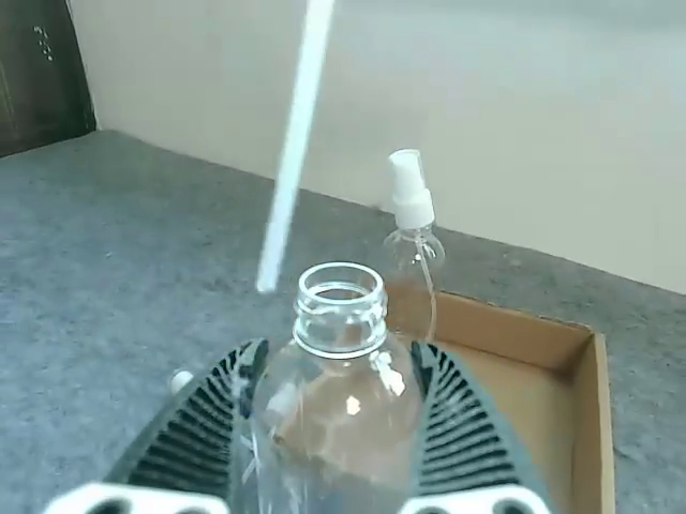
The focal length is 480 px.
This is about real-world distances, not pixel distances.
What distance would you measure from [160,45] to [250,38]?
14.4cm

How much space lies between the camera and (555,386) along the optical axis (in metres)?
0.321

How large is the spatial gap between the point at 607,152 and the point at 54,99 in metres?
0.703

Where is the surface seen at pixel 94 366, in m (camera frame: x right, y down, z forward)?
(-0.173, 0.073, 0.322)

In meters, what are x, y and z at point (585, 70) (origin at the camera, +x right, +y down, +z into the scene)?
(0.181, -0.148, 0.382)

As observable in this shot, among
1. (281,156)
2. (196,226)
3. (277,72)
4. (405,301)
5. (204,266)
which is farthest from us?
(281,156)

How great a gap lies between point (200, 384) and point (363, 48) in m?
0.435

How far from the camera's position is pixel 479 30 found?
0.407 m

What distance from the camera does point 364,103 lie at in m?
0.489

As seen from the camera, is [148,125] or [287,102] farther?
[148,125]

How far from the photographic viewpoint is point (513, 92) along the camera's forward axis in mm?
415

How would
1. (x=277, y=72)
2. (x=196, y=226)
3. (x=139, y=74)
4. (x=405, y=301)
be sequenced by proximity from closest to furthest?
(x=405, y=301)
(x=196, y=226)
(x=277, y=72)
(x=139, y=74)

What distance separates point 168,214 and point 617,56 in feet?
1.416

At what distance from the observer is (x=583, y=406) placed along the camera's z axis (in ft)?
0.941

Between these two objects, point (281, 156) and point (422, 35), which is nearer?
point (422, 35)

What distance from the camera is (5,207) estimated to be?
19.97 inches

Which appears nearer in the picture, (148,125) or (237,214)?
(237,214)

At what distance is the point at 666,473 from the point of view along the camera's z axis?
10.64 inches

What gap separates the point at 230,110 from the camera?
581 millimetres

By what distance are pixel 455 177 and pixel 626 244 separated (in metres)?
0.163

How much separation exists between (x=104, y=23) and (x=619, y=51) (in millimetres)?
599

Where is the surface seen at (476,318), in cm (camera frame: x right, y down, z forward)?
(8.4, 4.2, 33.6)

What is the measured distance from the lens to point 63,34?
649 mm
